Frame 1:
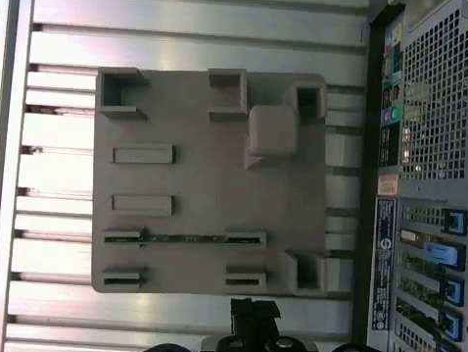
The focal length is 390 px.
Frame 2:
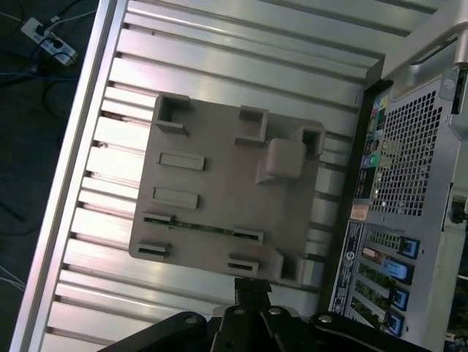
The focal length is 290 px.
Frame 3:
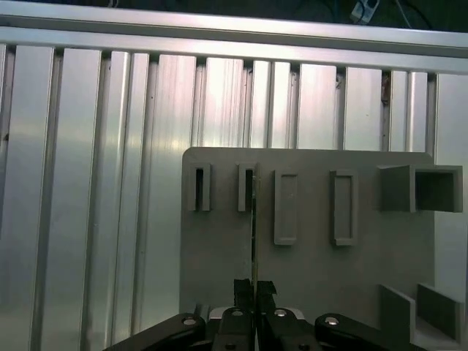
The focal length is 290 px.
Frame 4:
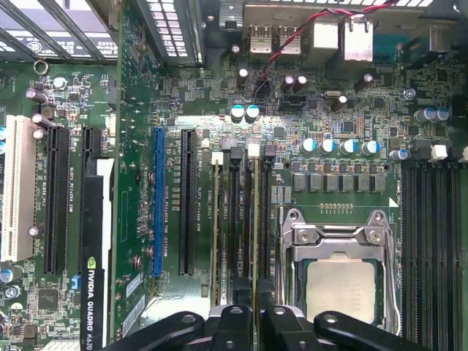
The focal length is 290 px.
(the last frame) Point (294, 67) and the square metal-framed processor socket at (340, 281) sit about 5.5 inches from each other.
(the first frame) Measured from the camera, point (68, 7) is 14.4 inches away.
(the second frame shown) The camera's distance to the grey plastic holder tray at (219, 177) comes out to 14.2 inches.
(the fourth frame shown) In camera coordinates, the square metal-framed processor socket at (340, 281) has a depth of 7.1 inches.
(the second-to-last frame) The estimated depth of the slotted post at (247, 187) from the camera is 8.7 inches.
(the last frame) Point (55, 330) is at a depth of 7.0 inches.
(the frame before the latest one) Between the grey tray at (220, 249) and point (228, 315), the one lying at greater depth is the grey tray at (220, 249).
